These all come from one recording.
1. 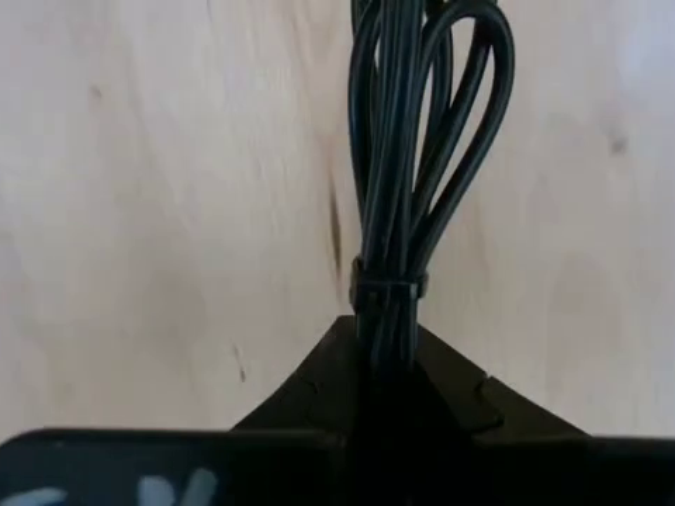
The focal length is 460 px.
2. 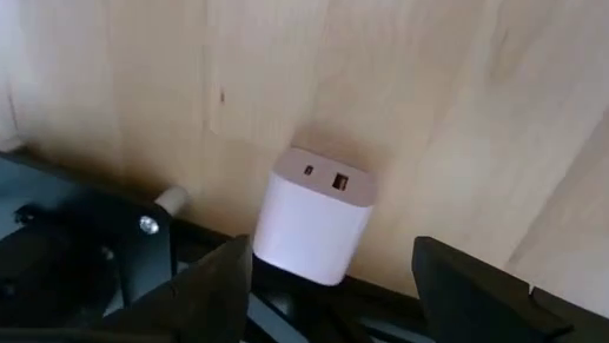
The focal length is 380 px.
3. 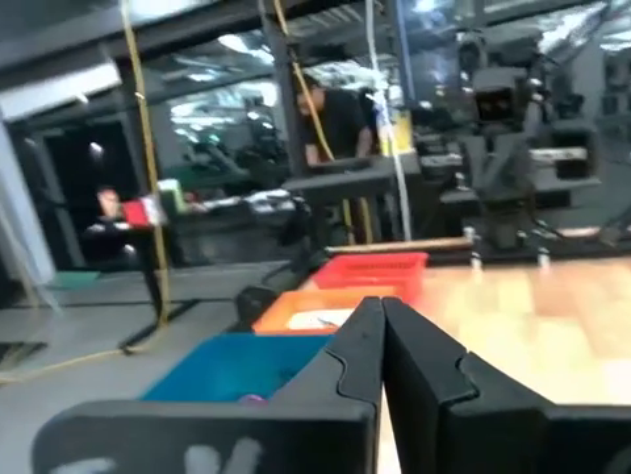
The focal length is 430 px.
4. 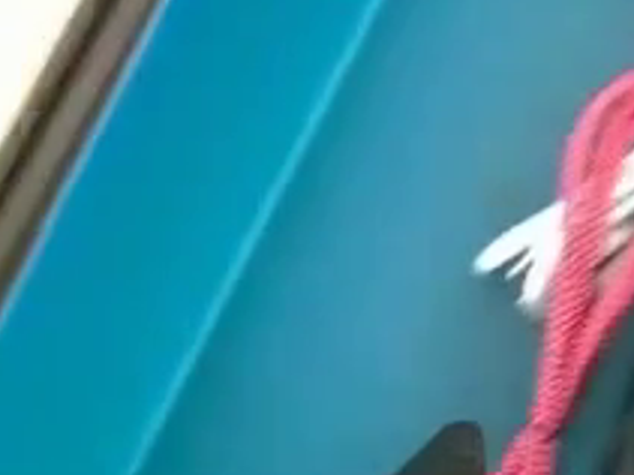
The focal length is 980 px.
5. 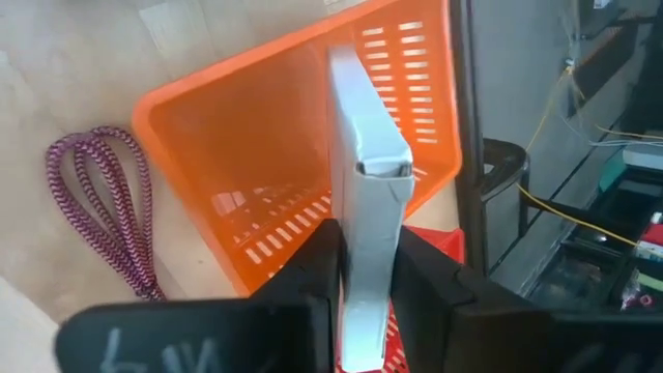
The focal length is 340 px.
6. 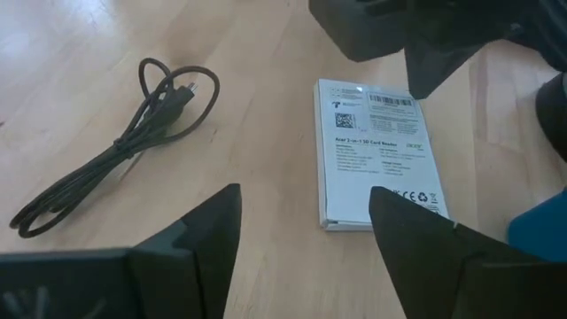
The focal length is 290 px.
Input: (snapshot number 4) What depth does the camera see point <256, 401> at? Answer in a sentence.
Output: Its depth is about 0.245 metres.
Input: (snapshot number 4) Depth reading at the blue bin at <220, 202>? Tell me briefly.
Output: Roughly 0.245 metres.
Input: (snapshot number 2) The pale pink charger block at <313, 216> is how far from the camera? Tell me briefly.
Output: Maybe 0.149 metres.
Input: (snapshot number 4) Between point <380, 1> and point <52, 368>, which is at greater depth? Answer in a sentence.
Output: Point <380, 1> is deeper.
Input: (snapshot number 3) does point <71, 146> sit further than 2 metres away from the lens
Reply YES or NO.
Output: YES
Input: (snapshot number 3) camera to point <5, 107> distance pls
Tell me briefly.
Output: 4.267 metres from the camera.
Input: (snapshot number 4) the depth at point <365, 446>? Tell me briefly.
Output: 0.234 metres or so.
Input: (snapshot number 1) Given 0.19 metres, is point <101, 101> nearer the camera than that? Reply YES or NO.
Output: YES
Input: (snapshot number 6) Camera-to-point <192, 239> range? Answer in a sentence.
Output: The depth is 0.065 metres.
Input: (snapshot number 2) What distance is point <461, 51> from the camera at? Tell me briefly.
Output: Somewhere near 0.132 metres.
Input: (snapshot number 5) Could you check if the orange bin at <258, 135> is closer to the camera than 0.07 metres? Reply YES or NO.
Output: NO
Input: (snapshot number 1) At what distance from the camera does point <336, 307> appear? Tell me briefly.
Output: Roughly 0.141 metres.
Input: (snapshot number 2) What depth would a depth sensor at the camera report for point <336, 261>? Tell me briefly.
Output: 0.158 metres from the camera.
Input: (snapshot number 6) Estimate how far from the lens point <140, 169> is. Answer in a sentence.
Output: The depth is 0.184 metres.
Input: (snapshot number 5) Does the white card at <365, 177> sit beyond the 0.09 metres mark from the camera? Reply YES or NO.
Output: NO
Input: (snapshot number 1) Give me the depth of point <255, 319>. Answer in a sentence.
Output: It's about 0.140 metres away.
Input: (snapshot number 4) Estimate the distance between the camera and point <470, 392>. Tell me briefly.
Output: Maybe 0.228 metres.
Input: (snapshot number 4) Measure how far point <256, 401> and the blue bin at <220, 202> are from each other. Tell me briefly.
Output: Somewhere around 0.050 metres.
